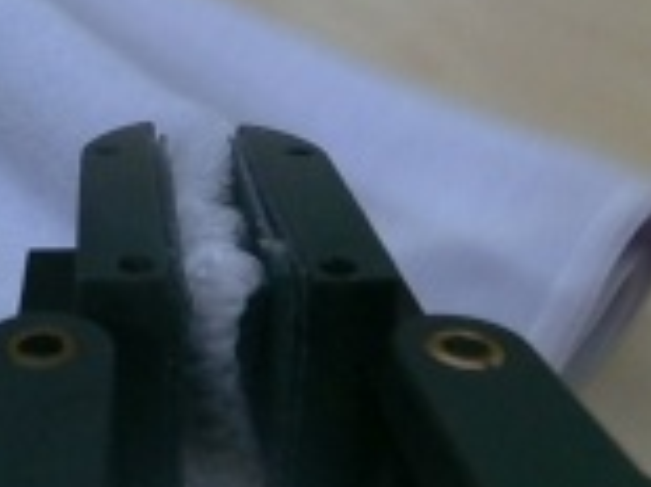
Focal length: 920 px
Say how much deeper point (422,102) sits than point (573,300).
approximately 5.3 centimeters
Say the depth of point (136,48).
approximately 26.2 centimeters
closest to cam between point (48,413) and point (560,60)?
point (48,413)
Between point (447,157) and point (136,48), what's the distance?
approximately 9.7 centimeters
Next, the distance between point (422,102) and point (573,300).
approximately 7.5 centimeters
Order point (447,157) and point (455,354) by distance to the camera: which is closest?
point (455,354)
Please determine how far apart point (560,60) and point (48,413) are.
approximately 22.7 centimeters
